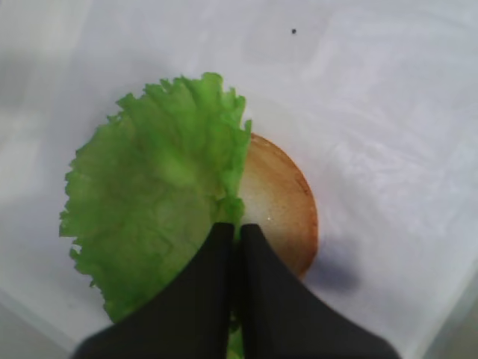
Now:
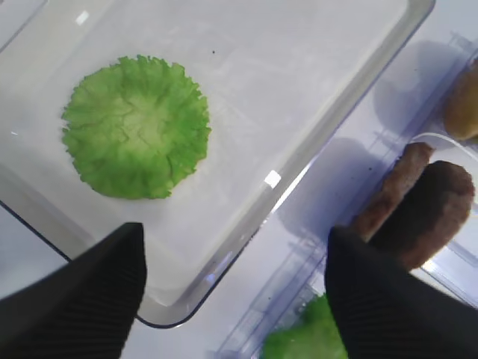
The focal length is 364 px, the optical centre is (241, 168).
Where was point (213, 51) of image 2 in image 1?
[294, 30]
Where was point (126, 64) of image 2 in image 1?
[134, 108]
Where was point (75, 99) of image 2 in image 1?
[74, 194]
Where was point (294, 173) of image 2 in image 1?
out of view
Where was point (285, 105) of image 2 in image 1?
[477, 104]
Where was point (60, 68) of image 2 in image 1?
[48, 133]
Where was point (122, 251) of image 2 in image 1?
on the gripper
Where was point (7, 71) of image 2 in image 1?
out of view
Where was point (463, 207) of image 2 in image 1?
out of view
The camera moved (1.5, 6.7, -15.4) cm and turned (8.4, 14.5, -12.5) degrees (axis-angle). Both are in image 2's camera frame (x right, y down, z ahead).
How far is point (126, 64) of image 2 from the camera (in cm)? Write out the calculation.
Same point in image 1: (134, 108)
Lens distortion: small
Corrected for the turn = (134, 108) rotated by (-8.4, -14.5, 12.5) degrees = (39, 124)
Disparity in x = 39 − 126 = -87 px
Pixels from centre = 39 − 241 = -202 px
Depth = (focal length × move right − pixels from centre × move ahead) ÷ disparity = (364 × 1.5 − (-202) × (-15.4)) ÷ (-87) = (546 − 3110.8) ÷ (-87) = -2564.8 ÷ (-87) = 29.5 cm
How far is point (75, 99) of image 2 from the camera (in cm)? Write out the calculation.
Same point in image 1: (74, 194)
Lens distortion: small
Corrected for the turn = (74, 194) rotated by (-8.4, -14.5, 12.5) degrees = (-67, 202)
Disparity in x = -67 − 75 = -142 px
Pixels from centre = -67 − 241 = -308 px
Depth = (focal length × move right − pixels from centre × move ahead) ÷ disparity = (364 × 1.5 − (-308) × (-15.4)) ÷ (-142) = (546 − 4743.2) ÷ (-142) = -4197.2 ÷ (-142) = 29.6 cm
